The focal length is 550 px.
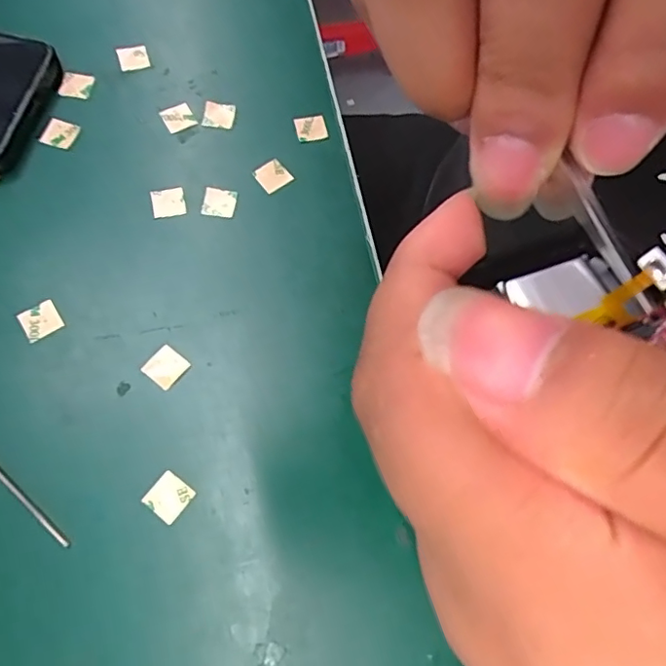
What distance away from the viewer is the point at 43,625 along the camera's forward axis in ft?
0.659

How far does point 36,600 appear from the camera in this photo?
20.3 centimetres

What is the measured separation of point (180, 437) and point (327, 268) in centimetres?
10.1

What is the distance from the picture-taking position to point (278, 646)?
20.5cm

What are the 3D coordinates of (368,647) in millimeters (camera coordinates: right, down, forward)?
(13, 117, 207)

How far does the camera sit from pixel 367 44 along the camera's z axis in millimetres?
1194

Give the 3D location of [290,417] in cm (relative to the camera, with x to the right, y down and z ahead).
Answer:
(-1.8, 3.6, 23.5)

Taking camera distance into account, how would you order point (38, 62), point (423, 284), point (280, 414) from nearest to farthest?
point (423, 284)
point (280, 414)
point (38, 62)

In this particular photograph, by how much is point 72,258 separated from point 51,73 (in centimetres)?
10.6

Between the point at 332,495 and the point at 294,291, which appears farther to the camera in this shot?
the point at 294,291

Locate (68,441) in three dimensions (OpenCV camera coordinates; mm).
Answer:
(-107, 44, 225)

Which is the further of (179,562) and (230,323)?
(230,323)

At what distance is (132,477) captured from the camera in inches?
8.75

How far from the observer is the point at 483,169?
0.363 ft

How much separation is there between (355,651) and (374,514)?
0.049 m

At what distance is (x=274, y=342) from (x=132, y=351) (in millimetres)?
61

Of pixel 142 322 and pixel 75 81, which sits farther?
pixel 75 81

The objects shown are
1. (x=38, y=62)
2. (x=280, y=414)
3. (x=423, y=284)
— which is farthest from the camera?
(x=38, y=62)

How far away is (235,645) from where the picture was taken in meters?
0.204

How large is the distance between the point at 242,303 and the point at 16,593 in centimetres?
14.1

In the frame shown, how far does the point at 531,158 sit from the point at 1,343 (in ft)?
0.753

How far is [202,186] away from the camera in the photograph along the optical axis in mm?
270

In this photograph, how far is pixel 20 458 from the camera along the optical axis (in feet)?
0.723
